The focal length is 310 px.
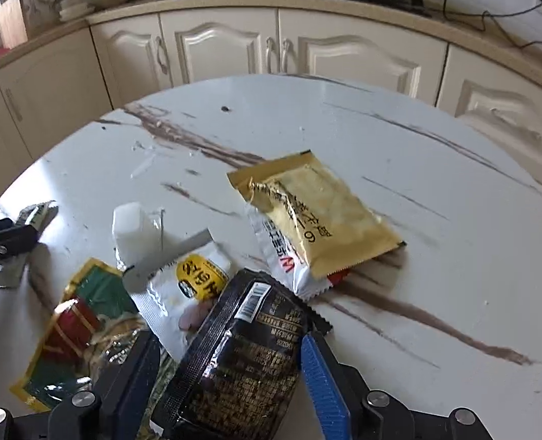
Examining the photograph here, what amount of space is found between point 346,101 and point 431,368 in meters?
0.286

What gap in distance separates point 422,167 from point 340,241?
0.454 feet

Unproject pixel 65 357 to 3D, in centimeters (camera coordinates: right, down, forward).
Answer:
(-10.1, 6.7, 12.0)

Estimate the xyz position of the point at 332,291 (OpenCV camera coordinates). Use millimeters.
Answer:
(33, 37, 160)

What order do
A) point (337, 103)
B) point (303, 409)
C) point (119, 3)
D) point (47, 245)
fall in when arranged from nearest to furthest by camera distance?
point (303, 409), point (47, 245), point (337, 103), point (119, 3)

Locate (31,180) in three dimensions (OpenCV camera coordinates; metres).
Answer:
(-0.228, -0.047, 0.238)

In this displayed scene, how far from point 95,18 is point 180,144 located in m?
1.104

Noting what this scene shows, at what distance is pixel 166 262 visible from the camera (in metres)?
0.161

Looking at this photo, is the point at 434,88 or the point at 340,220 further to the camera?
the point at 434,88

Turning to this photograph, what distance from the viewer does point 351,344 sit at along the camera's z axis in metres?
0.140

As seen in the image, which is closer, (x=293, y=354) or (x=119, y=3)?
(x=293, y=354)

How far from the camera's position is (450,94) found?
59.2 cm

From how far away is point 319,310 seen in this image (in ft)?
0.500

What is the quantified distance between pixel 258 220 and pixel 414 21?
24.96 inches

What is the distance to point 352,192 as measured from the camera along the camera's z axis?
0.216 m

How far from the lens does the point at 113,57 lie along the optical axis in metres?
1.003

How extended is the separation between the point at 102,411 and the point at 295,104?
0.318 meters

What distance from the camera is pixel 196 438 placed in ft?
0.309

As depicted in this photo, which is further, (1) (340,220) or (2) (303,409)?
(1) (340,220)

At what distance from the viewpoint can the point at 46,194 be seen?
0.725 feet

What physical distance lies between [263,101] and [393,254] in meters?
0.221

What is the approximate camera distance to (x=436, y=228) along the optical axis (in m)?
0.196

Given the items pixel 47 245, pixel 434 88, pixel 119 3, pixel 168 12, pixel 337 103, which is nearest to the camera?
pixel 47 245
